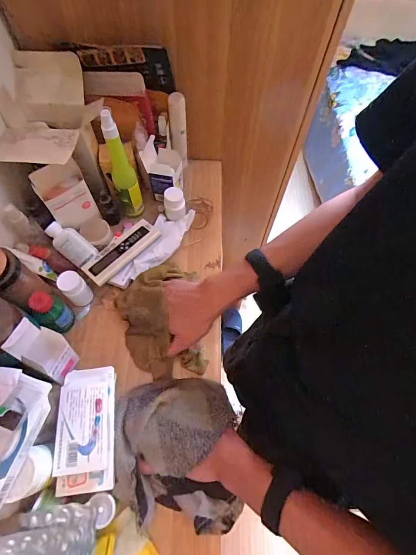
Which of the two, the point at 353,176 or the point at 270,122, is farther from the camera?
the point at 353,176

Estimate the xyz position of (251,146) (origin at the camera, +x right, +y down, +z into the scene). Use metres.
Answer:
(0.097, -0.292, 0.676)

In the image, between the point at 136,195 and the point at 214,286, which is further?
the point at 136,195

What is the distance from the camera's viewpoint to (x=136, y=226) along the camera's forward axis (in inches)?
23.06

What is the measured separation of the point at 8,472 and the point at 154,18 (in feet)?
1.883

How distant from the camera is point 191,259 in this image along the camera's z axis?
604 millimetres

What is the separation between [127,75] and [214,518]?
2.223 ft

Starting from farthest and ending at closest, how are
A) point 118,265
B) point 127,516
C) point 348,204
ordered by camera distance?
1. point 118,265
2. point 127,516
3. point 348,204

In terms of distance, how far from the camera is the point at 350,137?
4.894 ft

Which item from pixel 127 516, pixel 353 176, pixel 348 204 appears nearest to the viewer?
pixel 348 204

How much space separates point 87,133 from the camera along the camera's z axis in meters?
0.509

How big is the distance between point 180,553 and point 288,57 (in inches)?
29.04

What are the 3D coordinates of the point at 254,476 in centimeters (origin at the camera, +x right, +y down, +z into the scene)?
(5.7, 24.0, 38.2)

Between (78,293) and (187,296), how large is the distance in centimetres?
18.8

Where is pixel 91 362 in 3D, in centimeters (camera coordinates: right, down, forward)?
(-19.8, 14.4, 53.0)

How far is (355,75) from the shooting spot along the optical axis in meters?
1.639

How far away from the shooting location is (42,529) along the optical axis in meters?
0.382

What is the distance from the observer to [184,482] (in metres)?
0.442

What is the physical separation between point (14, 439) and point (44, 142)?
409 mm

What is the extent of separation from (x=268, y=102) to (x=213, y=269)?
0.332 metres

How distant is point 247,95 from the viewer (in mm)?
550

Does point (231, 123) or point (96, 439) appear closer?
point (96, 439)

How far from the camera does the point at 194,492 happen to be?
1.398 feet
